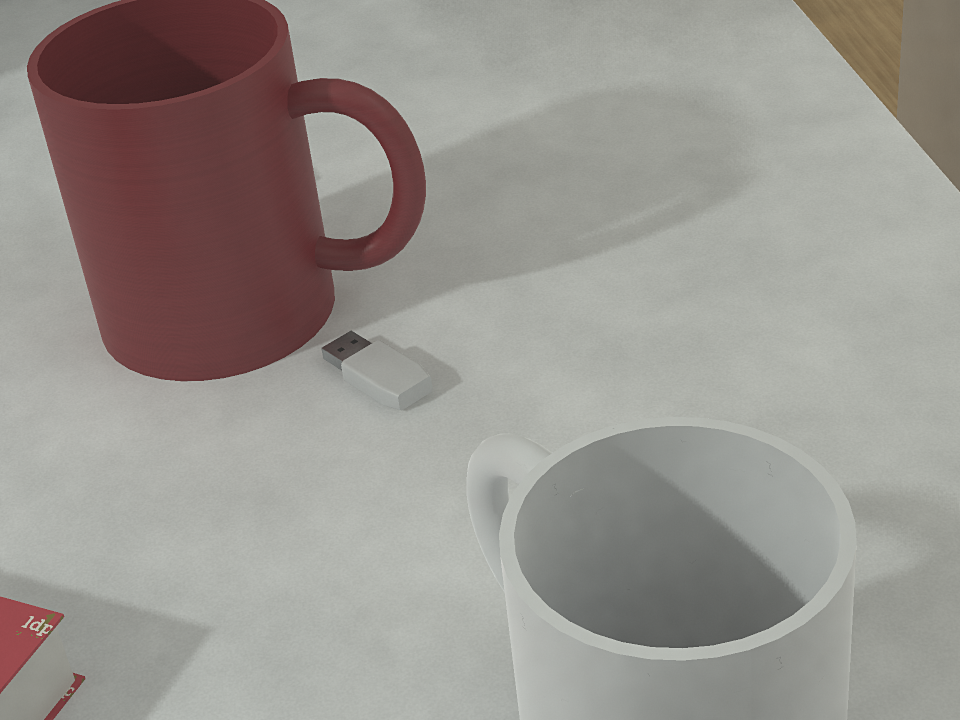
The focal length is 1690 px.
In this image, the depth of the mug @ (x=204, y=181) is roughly 48 centimetres.
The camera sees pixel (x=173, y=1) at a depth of 52 centimetres.
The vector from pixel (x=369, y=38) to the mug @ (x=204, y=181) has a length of 24 centimetres.
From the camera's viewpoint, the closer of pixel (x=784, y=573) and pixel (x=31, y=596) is pixel (x=784, y=573).
